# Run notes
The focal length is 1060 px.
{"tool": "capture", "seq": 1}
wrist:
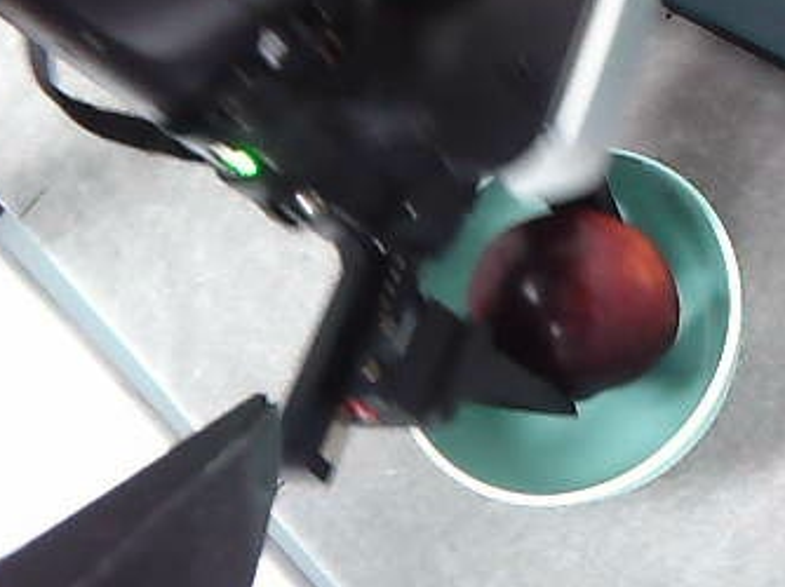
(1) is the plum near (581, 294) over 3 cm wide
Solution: yes
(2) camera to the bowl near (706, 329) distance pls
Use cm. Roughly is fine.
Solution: about 34 cm
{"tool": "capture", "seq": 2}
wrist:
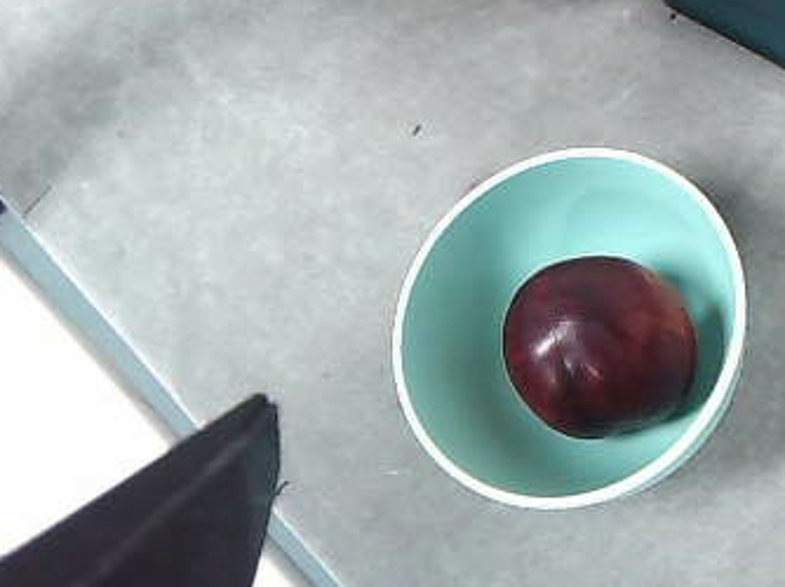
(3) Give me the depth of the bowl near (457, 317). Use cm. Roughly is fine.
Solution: about 37 cm
